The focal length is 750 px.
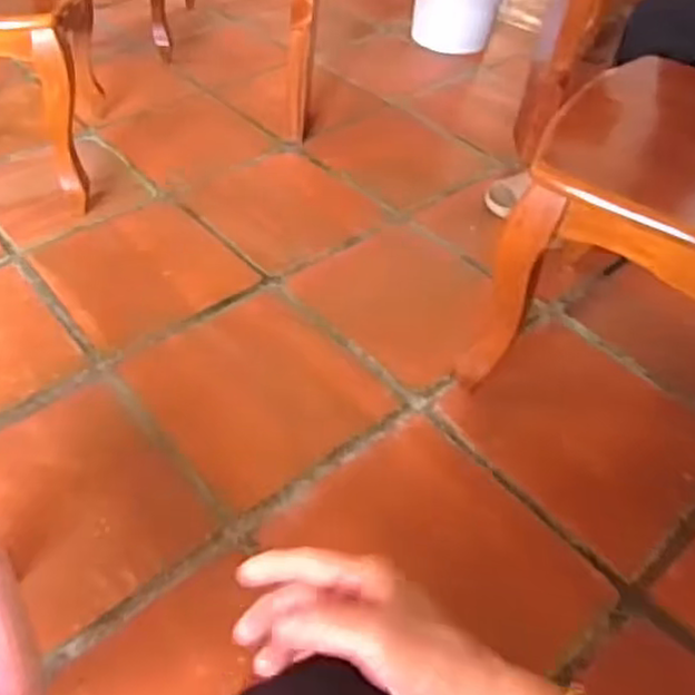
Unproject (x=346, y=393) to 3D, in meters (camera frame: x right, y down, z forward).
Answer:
(-0.010, 0.058, 1.191)

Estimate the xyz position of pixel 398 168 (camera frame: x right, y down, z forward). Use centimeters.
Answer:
(11.2, -42.5, 174.4)

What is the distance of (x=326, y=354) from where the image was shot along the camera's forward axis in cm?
122.5

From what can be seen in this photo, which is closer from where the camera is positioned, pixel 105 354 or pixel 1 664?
pixel 1 664

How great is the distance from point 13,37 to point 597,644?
119.6cm

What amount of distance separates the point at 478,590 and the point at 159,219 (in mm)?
818

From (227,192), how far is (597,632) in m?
1.001

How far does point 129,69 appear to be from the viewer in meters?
1.875

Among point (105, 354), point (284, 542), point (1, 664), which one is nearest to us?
point (1, 664)

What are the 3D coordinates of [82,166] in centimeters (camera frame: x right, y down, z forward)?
(-54.7, -37.1, 144.6)

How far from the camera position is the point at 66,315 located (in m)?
1.239

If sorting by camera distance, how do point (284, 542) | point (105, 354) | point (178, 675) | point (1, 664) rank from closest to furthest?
point (1, 664), point (178, 675), point (284, 542), point (105, 354)

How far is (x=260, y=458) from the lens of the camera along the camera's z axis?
3.665 ft

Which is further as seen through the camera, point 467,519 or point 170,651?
point 467,519

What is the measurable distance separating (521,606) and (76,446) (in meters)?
0.603

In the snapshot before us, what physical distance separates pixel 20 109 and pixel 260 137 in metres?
0.637

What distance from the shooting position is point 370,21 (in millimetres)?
2269

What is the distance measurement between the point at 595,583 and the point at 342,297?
54.8cm

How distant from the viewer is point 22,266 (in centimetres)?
129.8

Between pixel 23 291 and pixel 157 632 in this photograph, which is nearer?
pixel 157 632

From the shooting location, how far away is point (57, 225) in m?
1.384

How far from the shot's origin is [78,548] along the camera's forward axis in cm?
97.8

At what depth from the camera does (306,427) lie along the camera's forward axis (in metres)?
1.148
